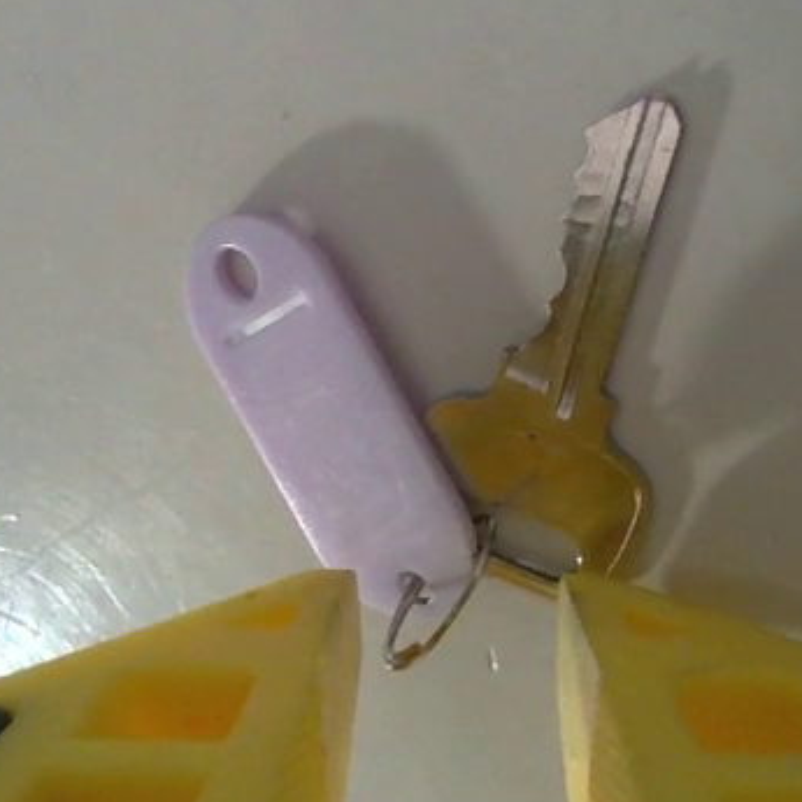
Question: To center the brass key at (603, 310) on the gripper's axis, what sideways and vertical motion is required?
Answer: right by 13 mm, up by 32 mm

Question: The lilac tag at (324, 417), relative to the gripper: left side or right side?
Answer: left

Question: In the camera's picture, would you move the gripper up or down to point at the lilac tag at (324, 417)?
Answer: up

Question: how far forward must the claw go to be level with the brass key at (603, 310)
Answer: 7 mm

